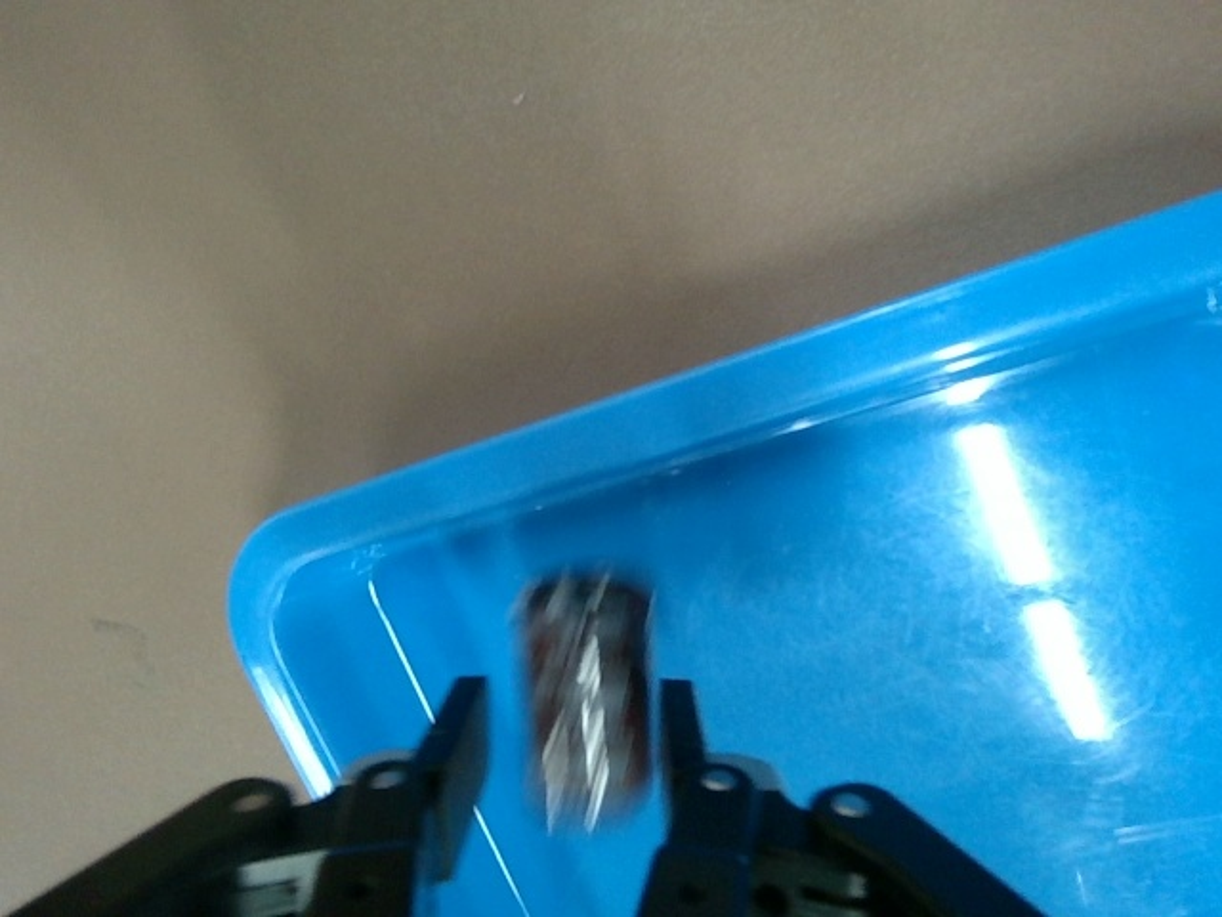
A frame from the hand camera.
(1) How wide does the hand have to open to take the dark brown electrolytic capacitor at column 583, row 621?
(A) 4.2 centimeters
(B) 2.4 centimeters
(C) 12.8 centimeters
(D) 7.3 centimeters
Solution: (B)
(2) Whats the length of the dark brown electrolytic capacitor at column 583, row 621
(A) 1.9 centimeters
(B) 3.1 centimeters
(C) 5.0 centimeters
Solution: (C)
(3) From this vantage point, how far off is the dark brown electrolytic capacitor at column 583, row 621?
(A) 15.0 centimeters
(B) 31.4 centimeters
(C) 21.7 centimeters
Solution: (A)
